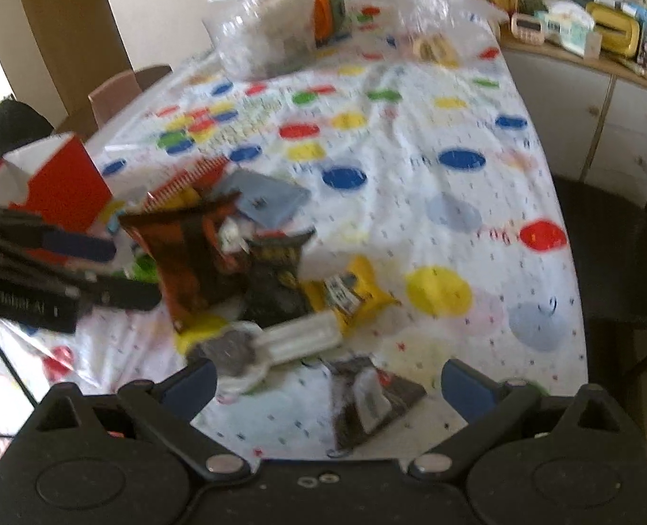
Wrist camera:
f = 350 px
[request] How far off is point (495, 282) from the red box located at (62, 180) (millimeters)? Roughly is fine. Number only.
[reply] 428
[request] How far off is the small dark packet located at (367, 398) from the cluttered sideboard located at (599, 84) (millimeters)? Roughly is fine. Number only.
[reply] 789
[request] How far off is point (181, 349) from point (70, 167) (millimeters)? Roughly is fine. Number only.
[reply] 263
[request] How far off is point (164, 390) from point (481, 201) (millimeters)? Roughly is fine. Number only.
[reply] 279
